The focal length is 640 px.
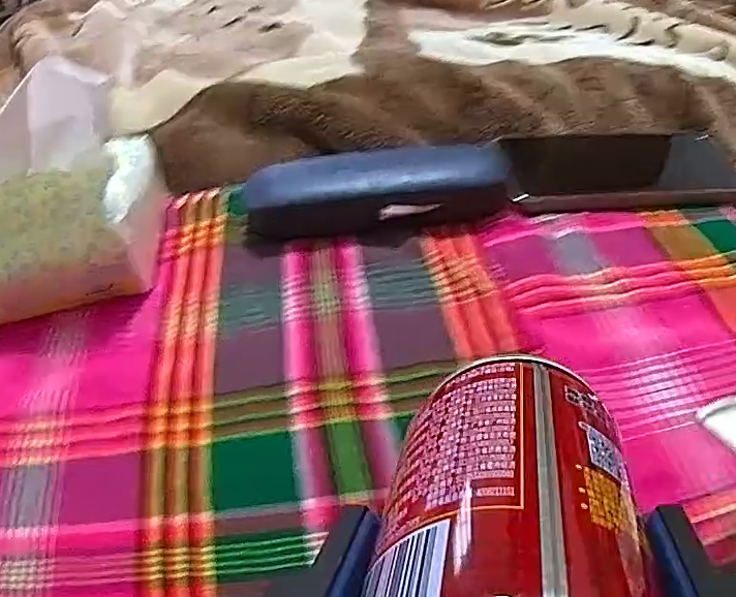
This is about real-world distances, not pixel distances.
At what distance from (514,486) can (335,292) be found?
0.719 feet

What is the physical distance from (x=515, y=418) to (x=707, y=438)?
15.2 cm

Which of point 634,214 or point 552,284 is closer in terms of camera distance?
point 552,284

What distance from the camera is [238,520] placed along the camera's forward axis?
218 mm

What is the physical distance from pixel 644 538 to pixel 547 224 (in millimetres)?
258

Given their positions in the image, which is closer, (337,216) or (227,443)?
(227,443)

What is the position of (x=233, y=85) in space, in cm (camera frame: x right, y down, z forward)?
(-13.0, -19.3, 55.2)

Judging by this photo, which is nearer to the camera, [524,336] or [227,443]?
[227,443]

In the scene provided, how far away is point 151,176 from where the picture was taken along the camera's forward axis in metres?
0.346

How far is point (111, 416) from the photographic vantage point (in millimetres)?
261

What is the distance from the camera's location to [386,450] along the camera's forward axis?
235mm

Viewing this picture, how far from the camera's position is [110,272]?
0.307 meters

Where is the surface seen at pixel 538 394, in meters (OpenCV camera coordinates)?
(0.033, 0.019, 0.121)

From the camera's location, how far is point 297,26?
788mm

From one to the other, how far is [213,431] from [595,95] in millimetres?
488

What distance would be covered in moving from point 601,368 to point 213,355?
17.1 cm

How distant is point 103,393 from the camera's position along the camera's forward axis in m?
0.272

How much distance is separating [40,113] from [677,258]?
1.113ft

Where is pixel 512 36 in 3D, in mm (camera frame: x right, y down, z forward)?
(169, -338, 751)

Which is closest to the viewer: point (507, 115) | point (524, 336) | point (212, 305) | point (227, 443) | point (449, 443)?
point (449, 443)

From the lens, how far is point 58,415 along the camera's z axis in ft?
0.867

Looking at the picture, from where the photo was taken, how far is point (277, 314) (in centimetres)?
30.1

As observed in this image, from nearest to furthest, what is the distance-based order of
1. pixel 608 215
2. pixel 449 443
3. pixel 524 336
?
pixel 449 443 < pixel 524 336 < pixel 608 215
